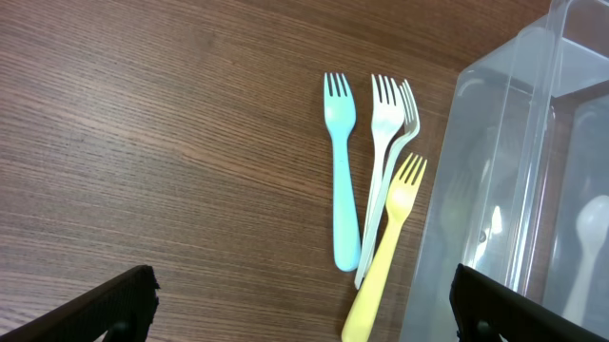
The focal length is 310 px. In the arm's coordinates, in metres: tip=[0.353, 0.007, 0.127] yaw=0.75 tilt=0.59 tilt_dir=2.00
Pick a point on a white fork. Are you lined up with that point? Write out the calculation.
White fork: pixel (411, 113)
Spot straight below the gripper: (264, 234)
Offset right in the picture ≈ 0.115 m
Offset up in the picture ≈ 0.097 m
Picture right, in the arm's axes = (cos(yaw), sin(yaw)) = (cos(0.75), sin(0.75)) = (0.732, 0.682)
Picture up, in the arm's axes = (-sin(yaw), cos(yaw)) = (-0.682, 0.732)
Move = offset right × picture right + offset up × picture up = 0.115 × (0.732, 0.682) + 0.097 × (-0.682, 0.732) = (0.018, 0.149) m
Target = tip + move = (0.353, 0.007) + (0.018, 0.149) = (0.371, 0.156) m
Length of the move = √(0.018² + 0.149²) = 0.150 m
Lined up (within 0.02 m)? 0.150 ≥ 0.02, so no
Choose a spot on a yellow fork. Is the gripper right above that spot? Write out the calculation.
Yellow fork: pixel (406, 179)
Spot straight below the gripper: (264, 234)
Offset right in the picture ≈ 0.117 m
Offset up in the picture ≈ 0.044 m
Picture right, in the arm's axes = (cos(yaw), sin(yaw)) = (cos(0.75), sin(0.75)) = (0.732, 0.682)
Picture up, in the arm's axes = (-sin(yaw), cos(yaw)) = (-0.682, 0.732)
Move = offset right × picture right + offset up × picture up = 0.117 × (0.732, 0.682) + 0.044 × (-0.682, 0.732) = (0.056, 0.112) m
Target = tip + move = (0.353, 0.007) + (0.056, 0.112) = (0.409, 0.119) m
Length of the move = √(0.056² + 0.112²) = 0.125 m
Lined up (within 0.02 m)? 0.125 ≥ 0.02, so no
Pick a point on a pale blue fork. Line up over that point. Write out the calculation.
Pale blue fork: pixel (339, 104)
Spot straight below the gripper: (264, 234)
Offset right in the picture ≈ 0.054 m
Offset up in the picture ≈ 0.101 m
Picture right, in the arm's axes = (cos(yaw), sin(yaw)) = (cos(0.75), sin(0.75)) = (0.732, 0.682)
Picture up, in the arm's axes = (-sin(yaw), cos(yaw)) = (-0.682, 0.732)
Move = offset right × picture right + offset up × picture up = 0.054 × (0.732, 0.682) + 0.101 × (-0.682, 0.732) = (-0.029, 0.111) m
Target = tip + move = (0.353, 0.007) + (-0.029, 0.111) = (0.324, 0.118) m
Length of the move = √((-0.029)² + 0.111²) = 0.115 m
Lined up already (within 0.02 m)? 0.115 ≥ 0.02, so no
